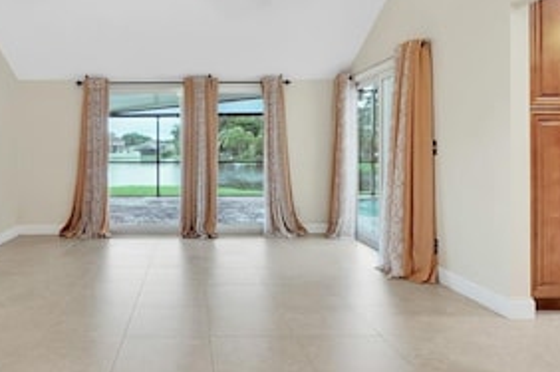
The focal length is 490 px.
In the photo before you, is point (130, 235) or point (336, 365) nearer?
point (336, 365)

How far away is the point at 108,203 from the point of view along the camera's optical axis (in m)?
6.07

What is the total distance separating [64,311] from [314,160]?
13.5ft

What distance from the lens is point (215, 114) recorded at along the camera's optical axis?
20.0ft

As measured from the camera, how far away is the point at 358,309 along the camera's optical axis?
3.64 m

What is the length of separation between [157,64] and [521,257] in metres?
4.30

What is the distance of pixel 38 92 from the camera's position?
5.90 meters

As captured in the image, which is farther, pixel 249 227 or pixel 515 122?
pixel 249 227

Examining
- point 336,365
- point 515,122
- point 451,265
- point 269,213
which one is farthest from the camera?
point 269,213

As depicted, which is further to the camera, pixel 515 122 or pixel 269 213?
pixel 269 213

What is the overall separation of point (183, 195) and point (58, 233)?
174 centimetres

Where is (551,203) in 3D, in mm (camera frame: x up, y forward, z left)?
(-96, 3761, -1787)

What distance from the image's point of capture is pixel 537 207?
3.76 metres

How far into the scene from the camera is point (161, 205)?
9.34 meters

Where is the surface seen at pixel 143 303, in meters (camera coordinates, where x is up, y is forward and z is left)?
(-0.85, 3.51, 1.02)

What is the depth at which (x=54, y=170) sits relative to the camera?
238 inches

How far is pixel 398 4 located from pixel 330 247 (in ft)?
8.84

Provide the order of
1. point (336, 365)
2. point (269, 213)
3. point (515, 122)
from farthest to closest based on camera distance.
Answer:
point (269, 213), point (515, 122), point (336, 365)

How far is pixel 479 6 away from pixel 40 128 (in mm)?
5119

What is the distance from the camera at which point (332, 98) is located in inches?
258

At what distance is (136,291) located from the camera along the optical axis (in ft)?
12.5

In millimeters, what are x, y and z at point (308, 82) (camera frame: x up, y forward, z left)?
(1389, 6536, -312)

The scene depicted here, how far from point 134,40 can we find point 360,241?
12.0ft
